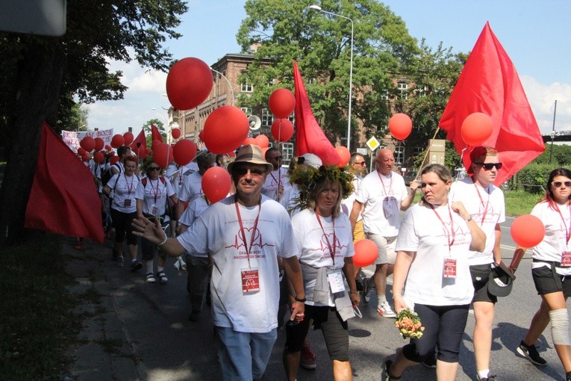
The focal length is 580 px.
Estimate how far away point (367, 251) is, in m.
5.539
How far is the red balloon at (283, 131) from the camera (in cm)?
763.7
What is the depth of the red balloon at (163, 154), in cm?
748.0
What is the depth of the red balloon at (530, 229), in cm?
492.2
